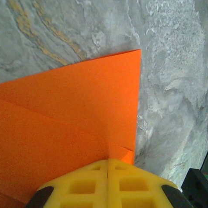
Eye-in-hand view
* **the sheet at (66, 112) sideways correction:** 1.5 centimeters left.
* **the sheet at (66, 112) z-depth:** 6.4 centimeters.
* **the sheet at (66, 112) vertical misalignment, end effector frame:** 4.1 centimeters up.
